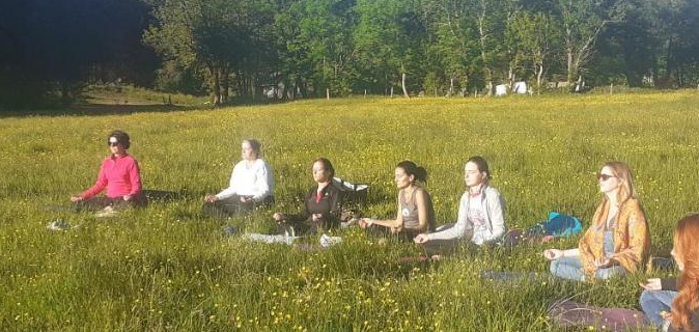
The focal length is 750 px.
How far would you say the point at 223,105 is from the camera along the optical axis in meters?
55.5

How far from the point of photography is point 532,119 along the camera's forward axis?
1010 inches

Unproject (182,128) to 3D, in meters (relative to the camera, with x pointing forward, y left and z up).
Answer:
(26.46, 5.50, 1.23)

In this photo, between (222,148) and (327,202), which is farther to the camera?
(222,148)

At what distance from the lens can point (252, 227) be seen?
8.85 meters

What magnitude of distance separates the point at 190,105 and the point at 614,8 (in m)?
41.0

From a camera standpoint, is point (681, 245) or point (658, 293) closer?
point (681, 245)

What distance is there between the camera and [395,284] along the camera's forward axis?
5954 mm

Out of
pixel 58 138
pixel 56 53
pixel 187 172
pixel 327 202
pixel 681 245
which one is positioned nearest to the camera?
pixel 681 245

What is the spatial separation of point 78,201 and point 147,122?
1958 centimetres

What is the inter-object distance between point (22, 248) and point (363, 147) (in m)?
10.6

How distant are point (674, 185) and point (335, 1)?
238ft

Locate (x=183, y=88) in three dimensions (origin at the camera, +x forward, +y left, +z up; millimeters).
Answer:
(72320, 14868, 6936)

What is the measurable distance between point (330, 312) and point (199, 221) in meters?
4.34

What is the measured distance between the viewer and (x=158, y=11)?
5879cm

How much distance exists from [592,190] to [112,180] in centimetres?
673

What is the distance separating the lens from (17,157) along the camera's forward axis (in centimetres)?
1807

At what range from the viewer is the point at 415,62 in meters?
73.2

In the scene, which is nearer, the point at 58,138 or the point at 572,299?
the point at 572,299

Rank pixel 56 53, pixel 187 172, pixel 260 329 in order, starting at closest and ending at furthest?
pixel 260 329 → pixel 187 172 → pixel 56 53

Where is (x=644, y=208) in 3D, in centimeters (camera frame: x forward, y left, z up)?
(903, -373, -52)

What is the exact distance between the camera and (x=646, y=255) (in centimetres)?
606

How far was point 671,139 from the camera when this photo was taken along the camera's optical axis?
17.1 meters
